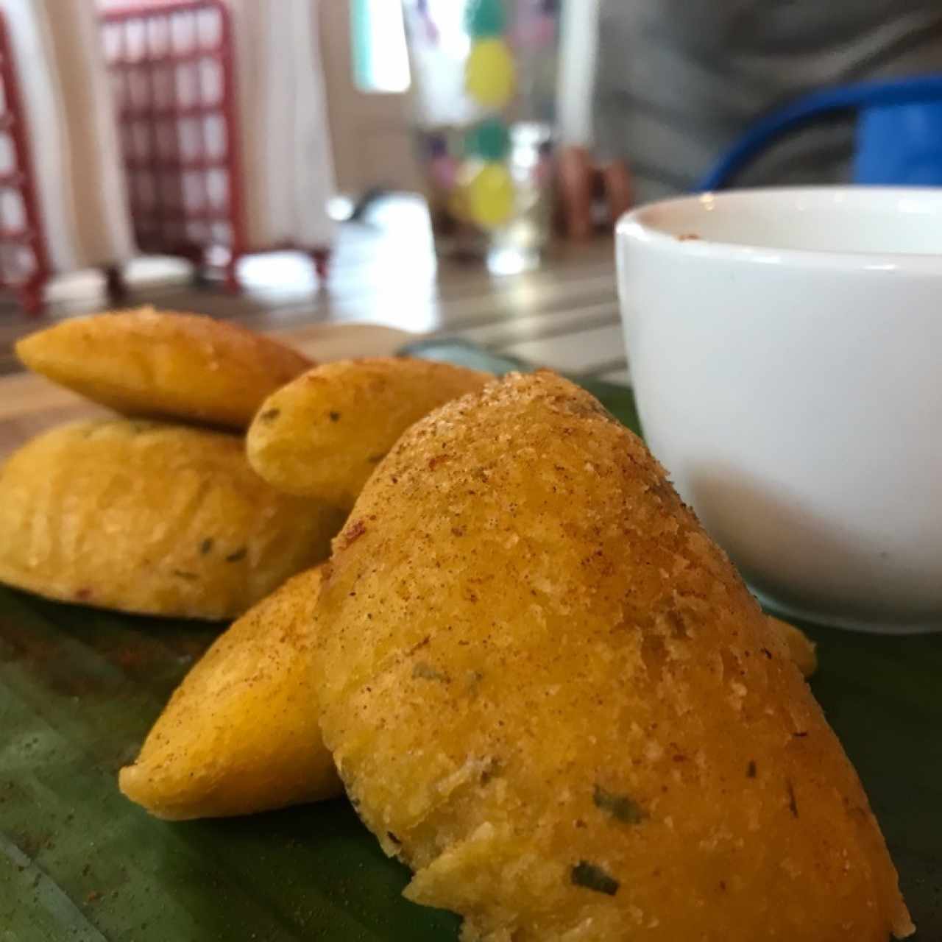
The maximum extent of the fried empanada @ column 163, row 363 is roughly 85 mm.
